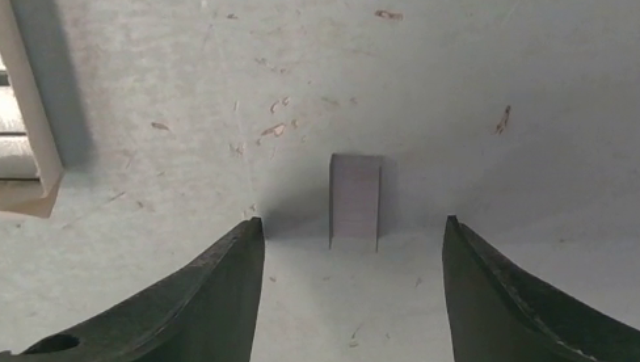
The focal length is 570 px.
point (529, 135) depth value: 0.13 m
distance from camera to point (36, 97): 0.14 m
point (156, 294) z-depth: 0.10 m
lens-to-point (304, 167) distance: 0.15 m
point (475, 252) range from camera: 0.11 m
